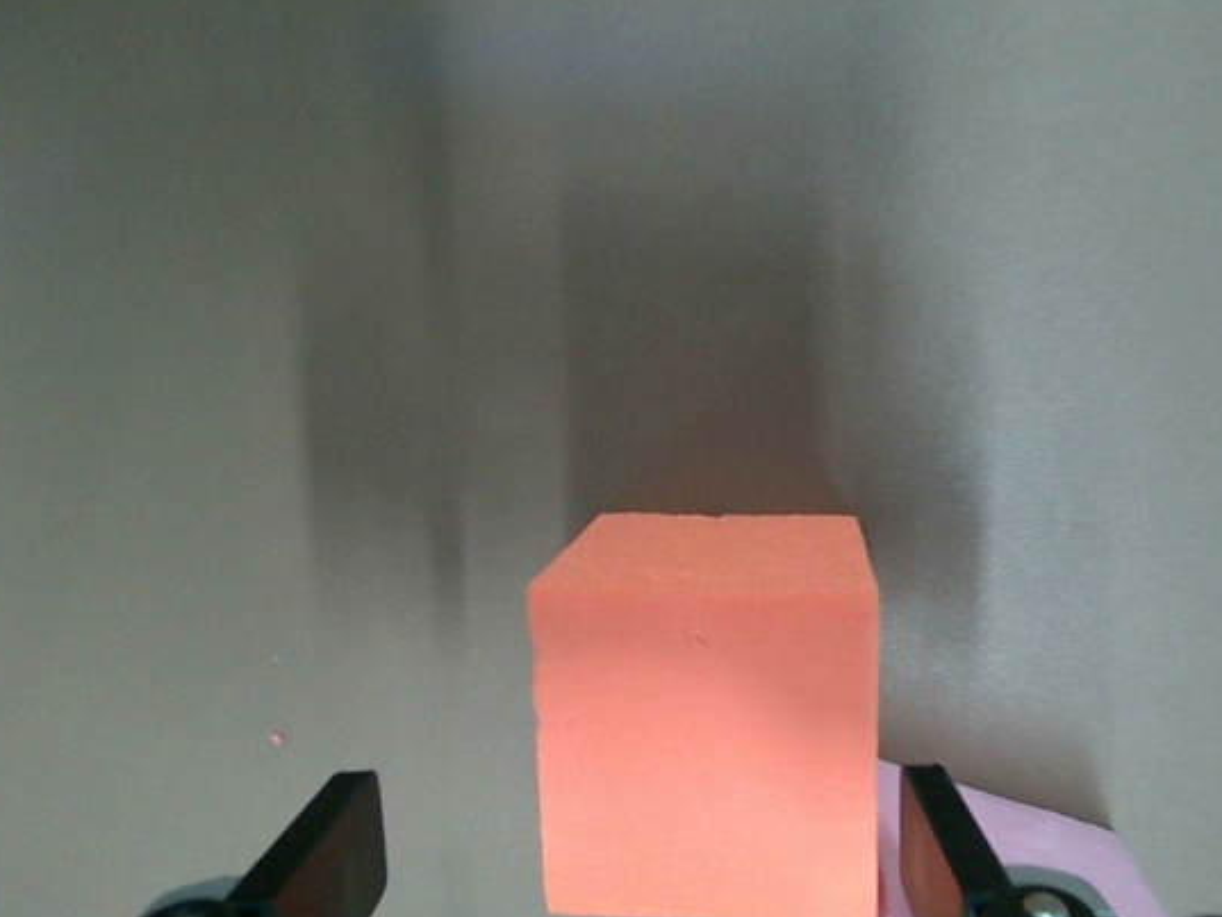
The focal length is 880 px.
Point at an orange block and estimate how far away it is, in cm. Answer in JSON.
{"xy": [702, 715], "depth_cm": 14.4}
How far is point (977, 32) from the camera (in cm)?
18.1
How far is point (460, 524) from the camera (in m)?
0.207
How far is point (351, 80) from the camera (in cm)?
19.7
